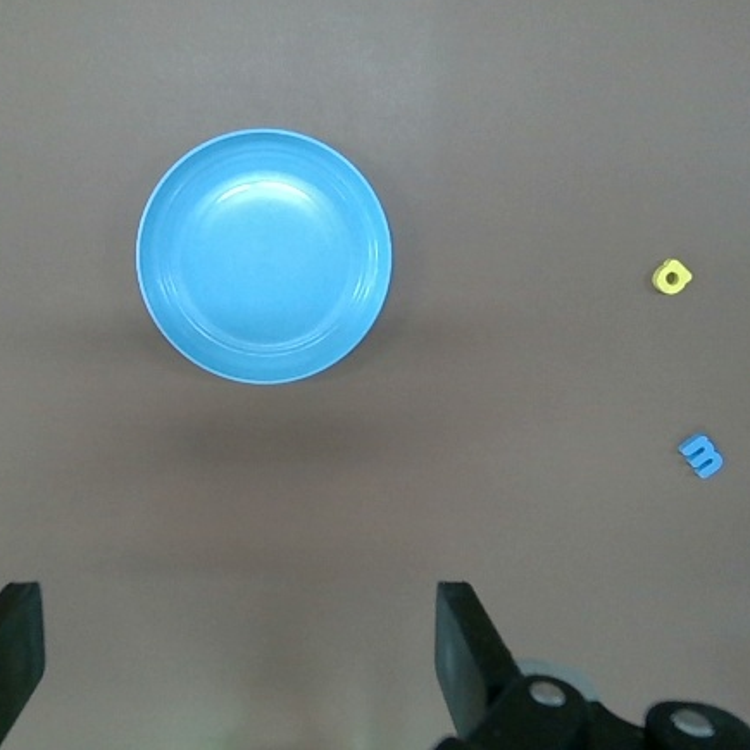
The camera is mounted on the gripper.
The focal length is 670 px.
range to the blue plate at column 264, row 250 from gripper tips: 39 cm
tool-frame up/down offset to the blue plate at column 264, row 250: up by 10 cm
